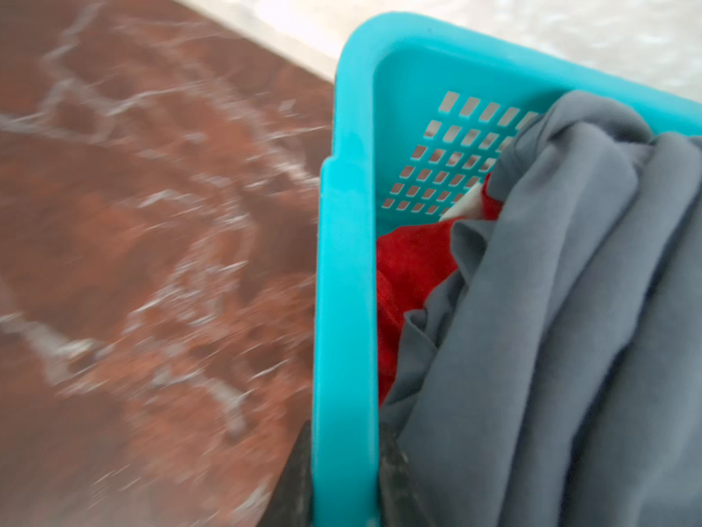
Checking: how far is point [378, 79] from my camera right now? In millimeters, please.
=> It's 111mm away.
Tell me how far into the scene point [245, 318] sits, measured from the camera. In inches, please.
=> Looks like 6.7in.
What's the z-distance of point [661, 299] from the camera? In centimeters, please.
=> Somewhere near 8.8cm.
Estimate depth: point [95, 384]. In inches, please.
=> The depth is 5.6in.
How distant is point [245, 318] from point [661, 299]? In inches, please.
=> roughly 6.8in
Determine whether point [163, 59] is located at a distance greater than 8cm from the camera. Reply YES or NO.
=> YES
